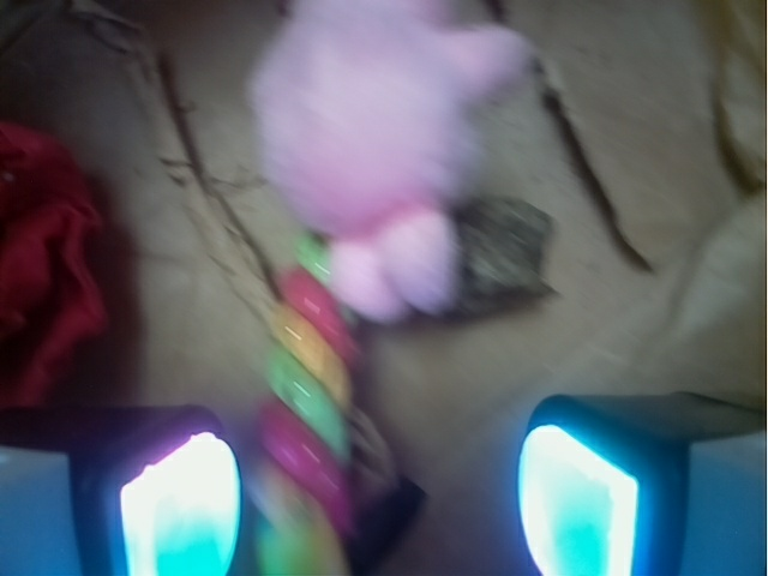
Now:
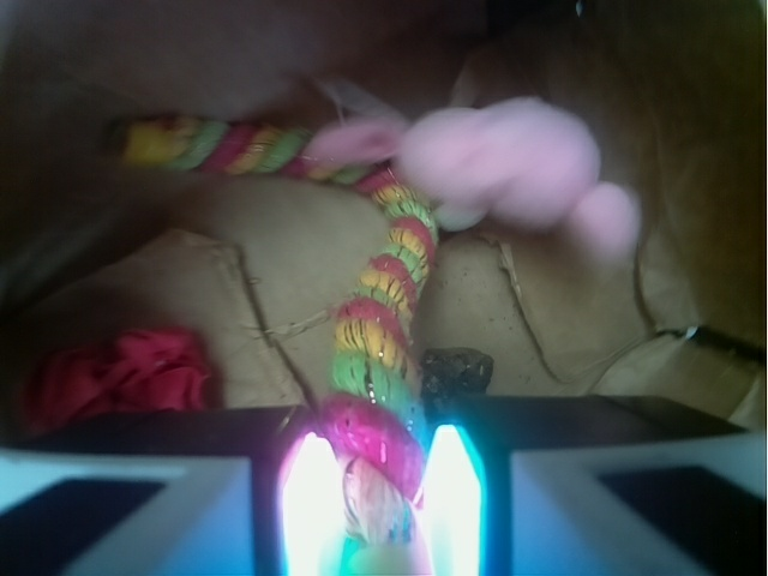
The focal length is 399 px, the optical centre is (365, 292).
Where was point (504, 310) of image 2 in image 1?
[553, 169]
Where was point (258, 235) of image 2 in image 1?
[198, 43]
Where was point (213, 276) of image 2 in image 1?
[125, 87]
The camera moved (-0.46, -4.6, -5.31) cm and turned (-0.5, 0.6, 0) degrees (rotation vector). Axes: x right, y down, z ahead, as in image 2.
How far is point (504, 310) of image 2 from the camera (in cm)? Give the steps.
Match in image 1: (553, 169)
Lens distortion: small
Without the rotation = (553, 169) rotated by (0.5, -0.6, 0) degrees = (548, 166)
Shift in y = 166 − 310 = -144 px
Pixels from centre = 166 − 292 = -126 px
Depth = (focal length × move down − pixels from centre × move ahead) ÷ shift = (399 × (-4.6) − (-126) × (-5.31)) ÷ (-144) = (-1835.4 − 669.06) ÷ (-144) = -2504.46 ÷ (-144) = 17.4 cm
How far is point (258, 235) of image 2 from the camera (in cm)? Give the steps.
Match in image 1: (198, 43)
Lens distortion: too large to triangulate
Depth by eye ≈ 15.4 cm
